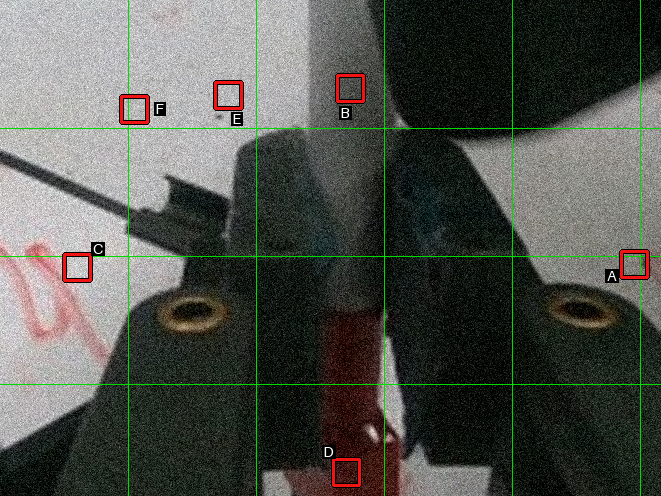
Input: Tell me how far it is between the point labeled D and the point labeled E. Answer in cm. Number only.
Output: 14.4
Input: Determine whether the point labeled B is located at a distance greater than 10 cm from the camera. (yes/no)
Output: no
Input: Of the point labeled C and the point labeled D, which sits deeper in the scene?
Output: point labeled C
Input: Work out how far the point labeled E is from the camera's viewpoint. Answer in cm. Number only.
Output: 22.0
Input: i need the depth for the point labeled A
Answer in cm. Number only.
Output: 18.4
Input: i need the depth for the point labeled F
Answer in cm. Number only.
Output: 21.2
